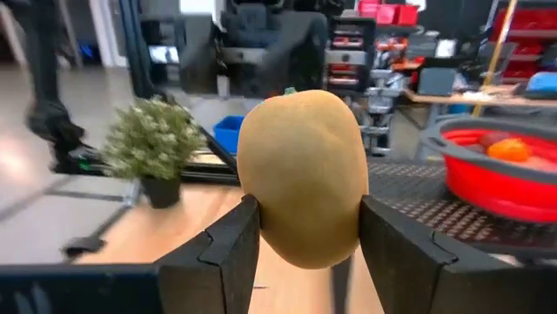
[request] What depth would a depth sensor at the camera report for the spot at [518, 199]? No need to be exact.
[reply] 30 centimeters
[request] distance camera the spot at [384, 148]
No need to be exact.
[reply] 227 centimeters
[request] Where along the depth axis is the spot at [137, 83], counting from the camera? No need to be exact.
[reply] 58 centimeters
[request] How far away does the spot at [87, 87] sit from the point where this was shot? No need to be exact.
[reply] 503 centimeters
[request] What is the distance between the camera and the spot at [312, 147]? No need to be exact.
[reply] 9 centimeters
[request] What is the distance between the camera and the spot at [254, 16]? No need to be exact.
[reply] 21 centimeters
